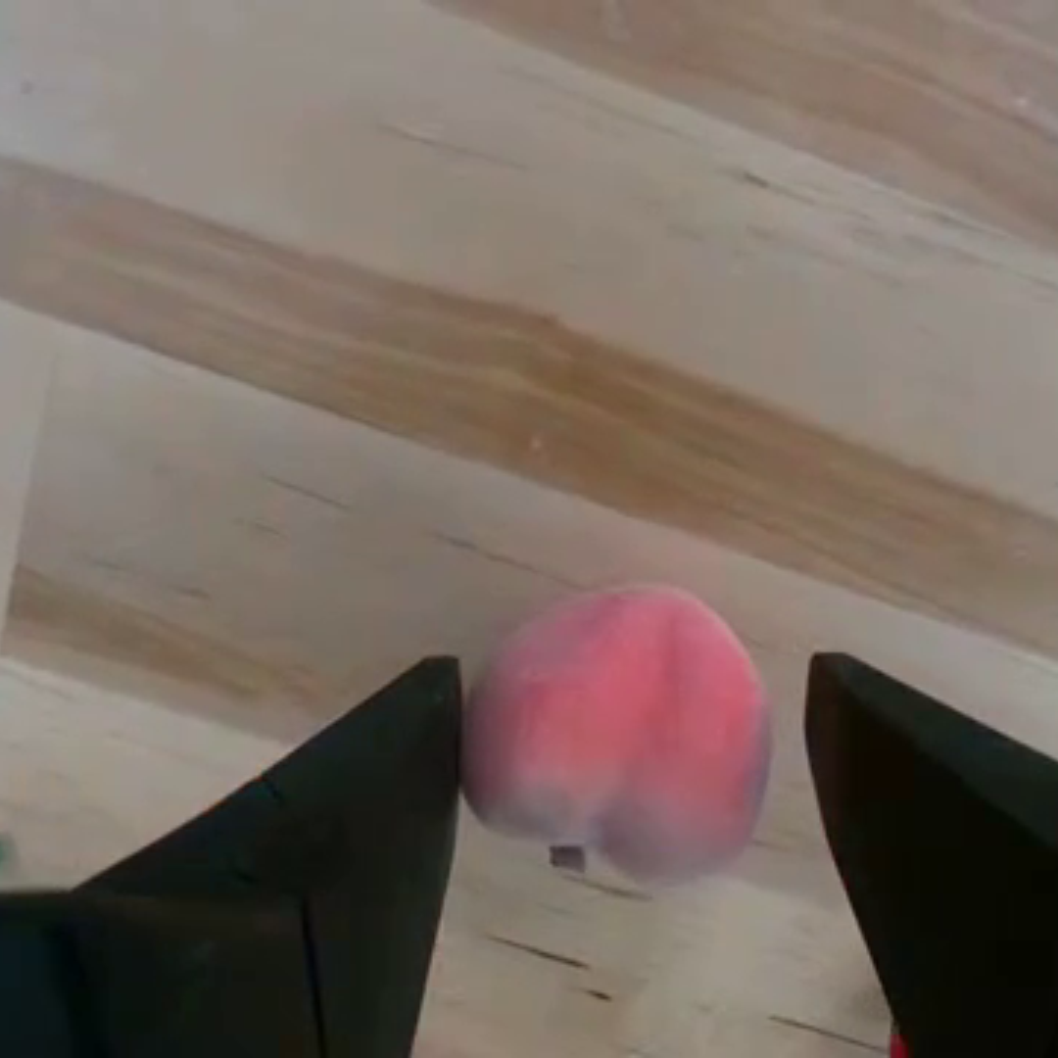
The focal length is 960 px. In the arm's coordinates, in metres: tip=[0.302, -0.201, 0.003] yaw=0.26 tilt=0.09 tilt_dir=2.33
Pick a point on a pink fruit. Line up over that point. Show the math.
Pink fruit: pixel (618, 739)
Spot straight below the gripper: (648, 692)
Offset right in the image: about -0.004 m
Offset up in the image: about -0.002 m
Image right, in the arm's axes = (cos(yaw), sin(yaw)) = (cos(0.26), sin(0.26)) = (0.966, 0.257)
Image up, in the arm's axes = (-sin(yaw), cos(yaw)) = (-0.257, 0.966)
Move = offset right * image right + offset up * image up = -0.004 * (0.966, 0.257) + (-0.002) * (-0.257, 0.966) = (-0.003, -0.003) m
New position = tip + move = (0.302, -0.201) + (-0.003, -0.003) = (0.299, -0.204) m
Distance to move = sqrt((-0.003)^2 + (-0.003)^2) = 0.004 m
Already lined up (within 0.02 m)? 0.004 < 0.02, so yes
